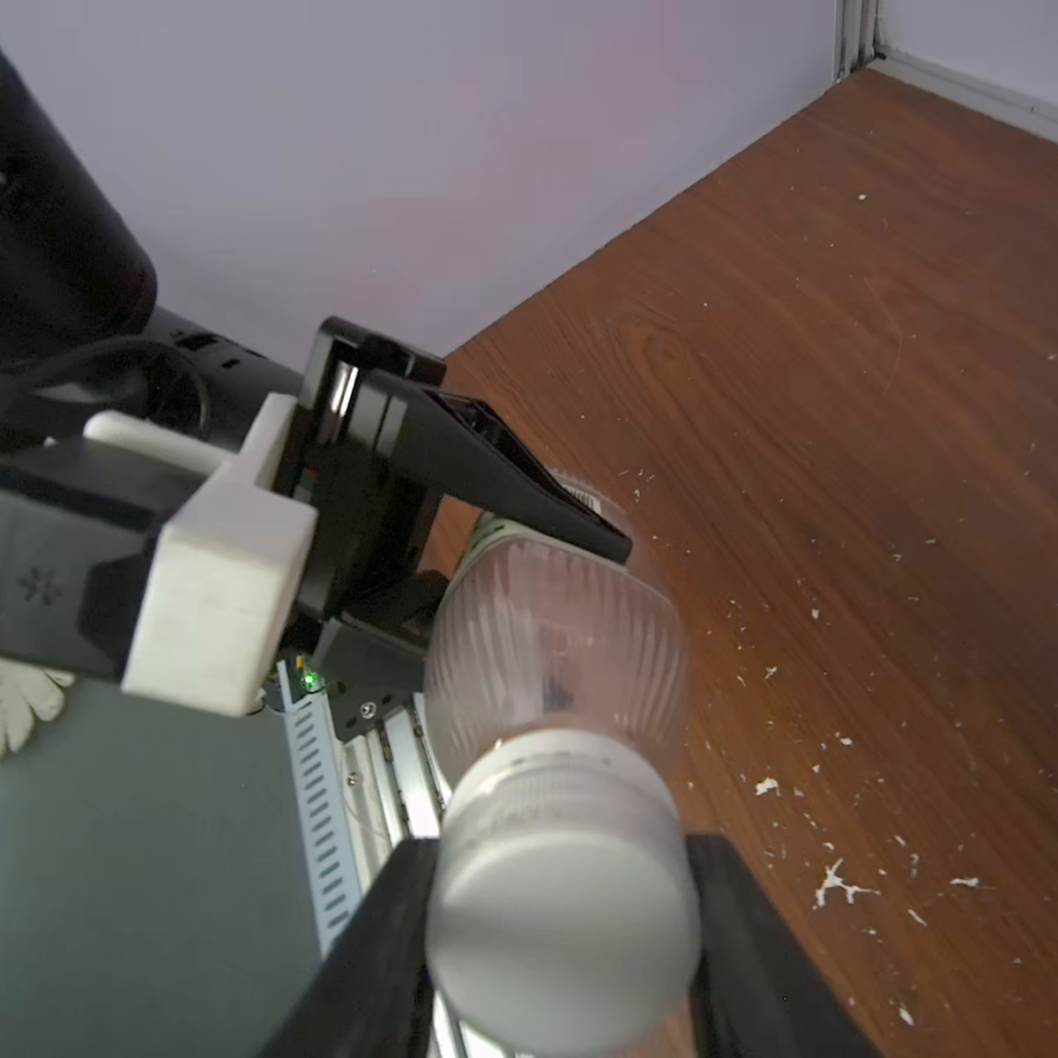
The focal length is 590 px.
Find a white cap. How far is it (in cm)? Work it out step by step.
Position in the image: (563, 923)
Endpoints: (432, 892), (695, 892)
Span in pixels = 695 − 432 = 263 px
Real span ≈ 3.5 cm
Distance = focal length × real span / span in pixels = 590 × 3.5 / 263 = 7.9 cm
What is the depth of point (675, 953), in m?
0.080
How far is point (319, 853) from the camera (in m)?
0.452
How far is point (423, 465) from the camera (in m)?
0.162
